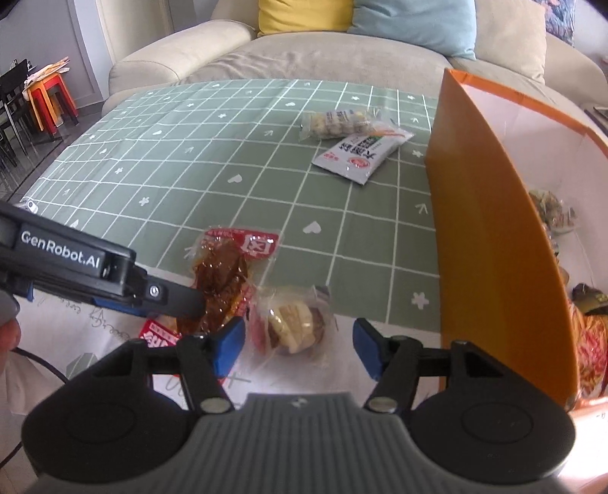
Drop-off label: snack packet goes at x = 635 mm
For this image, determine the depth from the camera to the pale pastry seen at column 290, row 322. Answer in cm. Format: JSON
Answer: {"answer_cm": 14.0}
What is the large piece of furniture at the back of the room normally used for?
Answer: Sitting or lounging
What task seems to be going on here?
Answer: A gripper seems to be picking up small packaged snacks from a table, perhaps to put them in the box.
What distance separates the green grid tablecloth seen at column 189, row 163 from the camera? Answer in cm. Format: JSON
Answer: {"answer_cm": 31.2}
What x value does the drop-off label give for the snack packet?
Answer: 635 mm
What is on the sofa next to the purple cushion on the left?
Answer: That cushion is yellow, not purple; a blue one is next to it.
